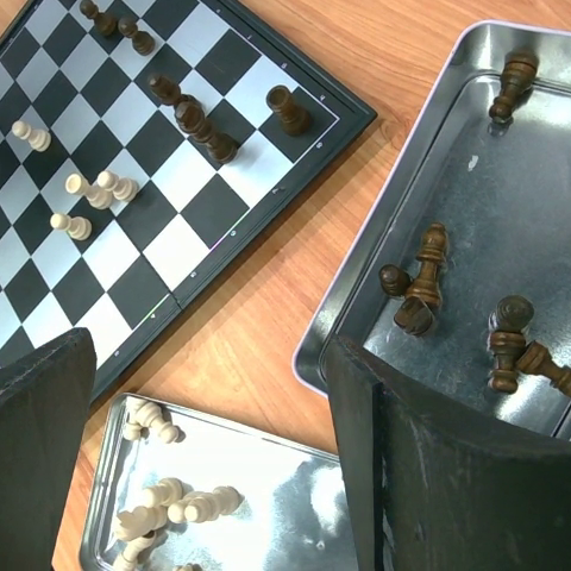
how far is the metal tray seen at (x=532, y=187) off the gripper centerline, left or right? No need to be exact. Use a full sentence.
The lateral move that lines the hand up with the metal tray seen at (x=532, y=187) is 16 centimeters right.

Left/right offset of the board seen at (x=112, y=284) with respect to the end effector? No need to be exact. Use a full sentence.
To line the gripper up with the board seen at (x=112, y=284), it needs to move 7 centimeters left.

